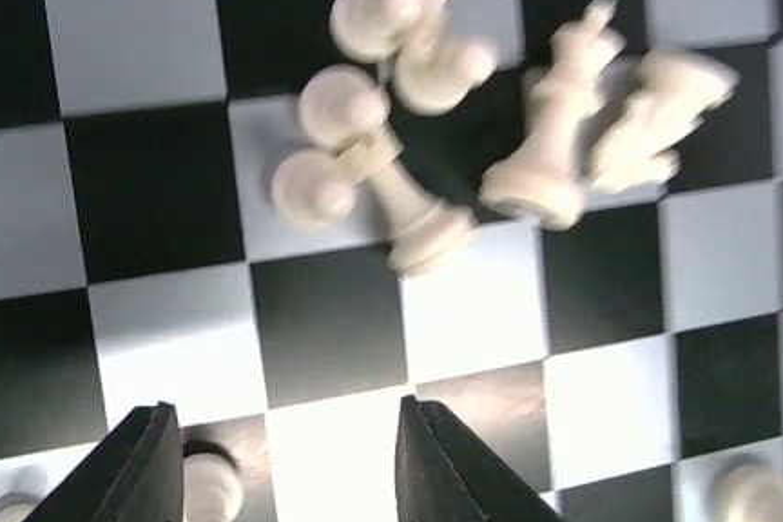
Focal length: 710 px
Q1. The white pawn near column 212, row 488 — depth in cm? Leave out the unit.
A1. 14

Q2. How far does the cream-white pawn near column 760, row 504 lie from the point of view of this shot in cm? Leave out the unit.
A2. 16

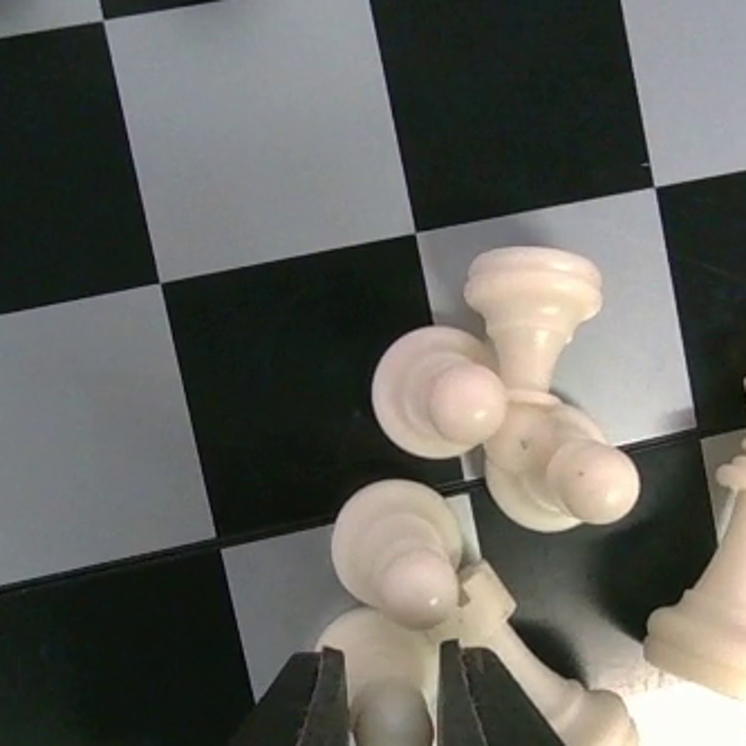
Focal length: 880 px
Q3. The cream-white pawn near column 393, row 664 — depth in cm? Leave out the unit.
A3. 10

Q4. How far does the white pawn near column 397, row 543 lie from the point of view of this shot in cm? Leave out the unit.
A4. 10

